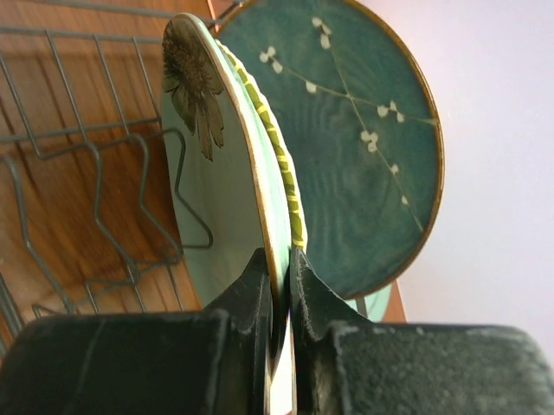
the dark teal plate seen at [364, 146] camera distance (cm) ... 21.4
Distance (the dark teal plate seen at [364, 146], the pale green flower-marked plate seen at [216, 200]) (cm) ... 9.7
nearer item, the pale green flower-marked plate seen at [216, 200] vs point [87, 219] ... pale green flower-marked plate seen at [216, 200]
